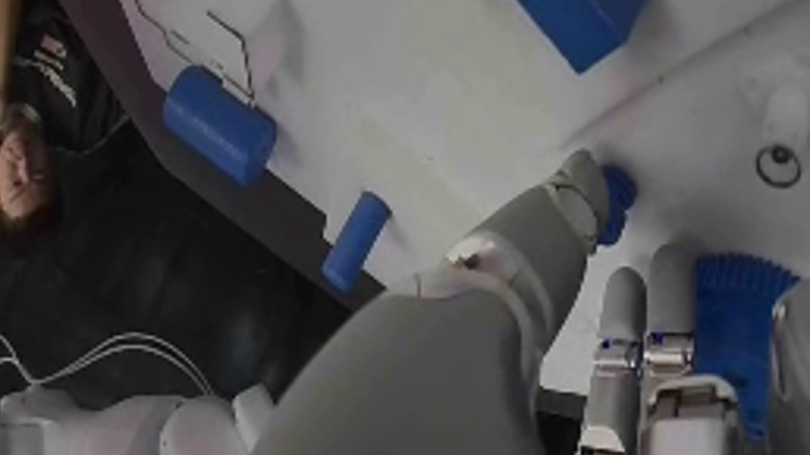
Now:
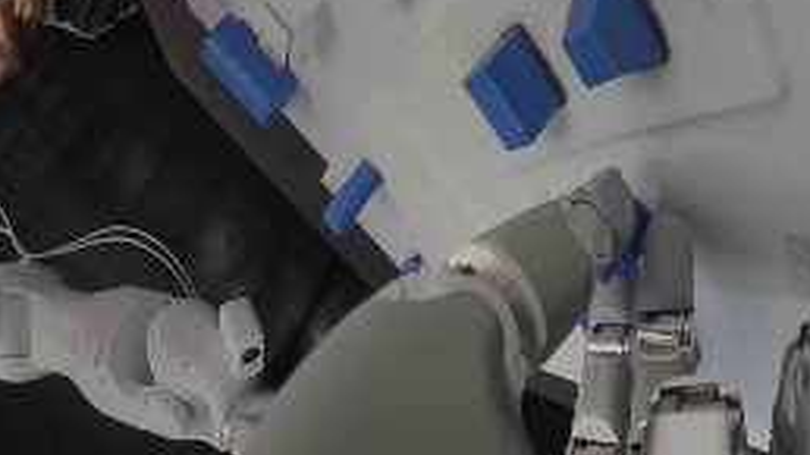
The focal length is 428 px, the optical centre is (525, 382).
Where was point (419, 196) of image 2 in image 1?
[436, 221]
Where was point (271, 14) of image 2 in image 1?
[219, 25]
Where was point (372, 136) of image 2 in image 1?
[369, 160]
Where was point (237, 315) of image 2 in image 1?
[253, 405]
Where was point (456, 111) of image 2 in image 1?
[477, 72]
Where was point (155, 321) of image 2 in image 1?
[167, 427]
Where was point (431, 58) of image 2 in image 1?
out of view
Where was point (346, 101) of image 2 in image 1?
[334, 128]
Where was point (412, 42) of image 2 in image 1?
[402, 0]
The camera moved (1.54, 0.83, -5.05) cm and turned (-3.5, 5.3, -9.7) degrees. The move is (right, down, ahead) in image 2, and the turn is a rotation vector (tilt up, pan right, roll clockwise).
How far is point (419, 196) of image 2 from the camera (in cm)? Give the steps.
Match in image 1: (436, 221)
Lens distortion: too large to triangulate
Estimated depth ≈ 21.9 cm
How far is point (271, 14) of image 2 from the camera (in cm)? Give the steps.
Match in image 1: (219, 25)
Lens distortion: too large to triangulate
Estimated depth ≈ 13.4 cm
